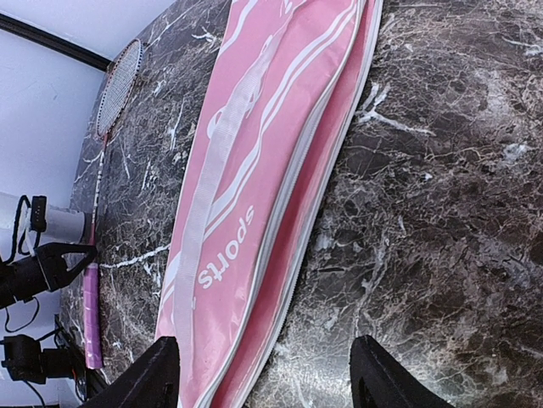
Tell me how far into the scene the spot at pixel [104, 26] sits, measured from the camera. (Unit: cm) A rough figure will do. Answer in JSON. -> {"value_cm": 57}
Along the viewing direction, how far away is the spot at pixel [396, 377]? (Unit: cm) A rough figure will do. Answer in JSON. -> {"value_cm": 6}
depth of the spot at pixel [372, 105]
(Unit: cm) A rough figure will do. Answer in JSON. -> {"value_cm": 18}
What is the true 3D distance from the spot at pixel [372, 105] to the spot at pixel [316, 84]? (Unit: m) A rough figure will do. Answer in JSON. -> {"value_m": 0.04}
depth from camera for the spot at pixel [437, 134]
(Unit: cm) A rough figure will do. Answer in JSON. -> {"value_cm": 15}
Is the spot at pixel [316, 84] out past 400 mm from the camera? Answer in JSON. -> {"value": false}
